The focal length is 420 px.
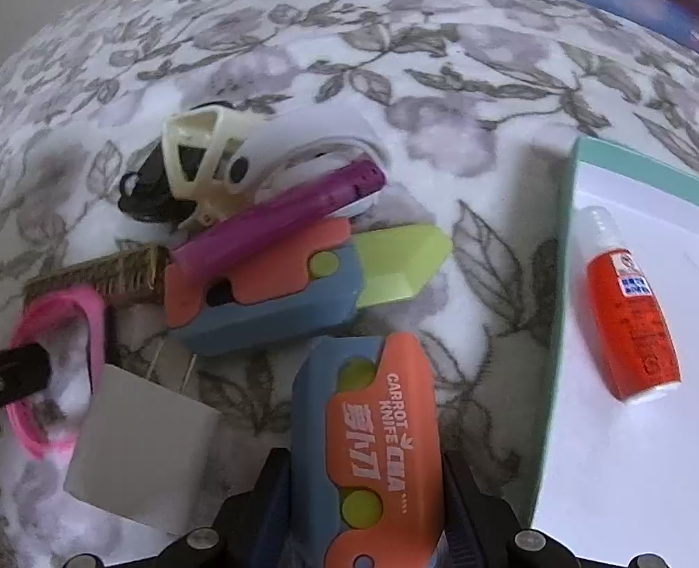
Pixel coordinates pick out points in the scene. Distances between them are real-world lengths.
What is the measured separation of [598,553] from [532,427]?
5.0 cm

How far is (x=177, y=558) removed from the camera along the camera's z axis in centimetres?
6.2

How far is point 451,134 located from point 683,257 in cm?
12.3

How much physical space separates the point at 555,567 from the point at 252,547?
0.059 metres

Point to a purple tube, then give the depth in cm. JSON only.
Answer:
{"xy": [278, 216], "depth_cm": 13.9}

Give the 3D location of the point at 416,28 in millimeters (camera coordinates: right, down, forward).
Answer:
(40, -164, 230)

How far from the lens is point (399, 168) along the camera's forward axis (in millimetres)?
182

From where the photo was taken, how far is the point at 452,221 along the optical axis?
0.165 meters

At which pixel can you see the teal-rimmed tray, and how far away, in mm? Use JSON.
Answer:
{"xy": [567, 278], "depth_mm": 116}

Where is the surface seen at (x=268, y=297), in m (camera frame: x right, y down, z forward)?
(-0.026, 0.004, 0.134)

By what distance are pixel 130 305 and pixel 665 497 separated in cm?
22.0

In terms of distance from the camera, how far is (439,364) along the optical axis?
137 millimetres

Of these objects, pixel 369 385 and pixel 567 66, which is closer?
pixel 369 385

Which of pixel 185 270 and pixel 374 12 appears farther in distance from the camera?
pixel 374 12

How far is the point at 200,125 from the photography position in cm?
14.1

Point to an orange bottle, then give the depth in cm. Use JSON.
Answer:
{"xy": [631, 326], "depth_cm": 11.4}

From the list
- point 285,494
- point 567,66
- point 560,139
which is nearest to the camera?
point 285,494

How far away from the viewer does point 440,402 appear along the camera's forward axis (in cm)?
13.0

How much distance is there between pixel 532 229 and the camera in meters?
0.160

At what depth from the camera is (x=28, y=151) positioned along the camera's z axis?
24.6 cm

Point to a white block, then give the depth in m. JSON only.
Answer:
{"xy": [142, 456], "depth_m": 0.106}
